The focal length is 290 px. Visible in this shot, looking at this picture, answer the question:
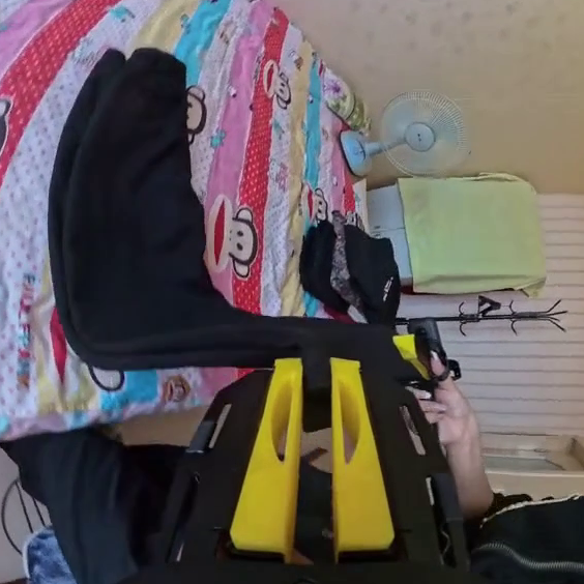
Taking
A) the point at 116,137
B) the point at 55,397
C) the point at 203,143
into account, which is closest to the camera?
the point at 55,397

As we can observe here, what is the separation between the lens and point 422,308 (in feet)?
6.990

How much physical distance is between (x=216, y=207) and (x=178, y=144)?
17.3cm

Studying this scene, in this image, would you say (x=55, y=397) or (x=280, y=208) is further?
(x=280, y=208)

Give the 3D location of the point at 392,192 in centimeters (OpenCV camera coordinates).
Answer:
(75.1, -79.8, 216.4)

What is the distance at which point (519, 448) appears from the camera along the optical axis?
1726 mm

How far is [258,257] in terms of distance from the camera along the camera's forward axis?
0.775m

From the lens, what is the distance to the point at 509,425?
180.1 cm

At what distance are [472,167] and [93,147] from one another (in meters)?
2.367

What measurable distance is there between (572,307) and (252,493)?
2737mm

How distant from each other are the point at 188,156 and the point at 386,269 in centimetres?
67.2

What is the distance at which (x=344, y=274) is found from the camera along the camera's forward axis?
35.03 inches

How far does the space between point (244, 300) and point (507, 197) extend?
86.48 inches

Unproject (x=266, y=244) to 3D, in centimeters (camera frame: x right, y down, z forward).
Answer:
(-6.9, -13.0, 81.1)

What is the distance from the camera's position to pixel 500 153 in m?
1.676

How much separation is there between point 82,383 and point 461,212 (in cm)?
233.8

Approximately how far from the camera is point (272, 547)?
0.048 metres

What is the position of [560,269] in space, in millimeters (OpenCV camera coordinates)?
(2119, -331, 1768)

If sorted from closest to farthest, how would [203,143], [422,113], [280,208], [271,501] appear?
[271,501] < [203,143] < [280,208] < [422,113]

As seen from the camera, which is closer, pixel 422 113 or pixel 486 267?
pixel 422 113

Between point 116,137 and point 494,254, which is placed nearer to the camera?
point 116,137

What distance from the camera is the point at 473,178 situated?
1.965m

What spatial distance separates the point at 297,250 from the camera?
928 mm
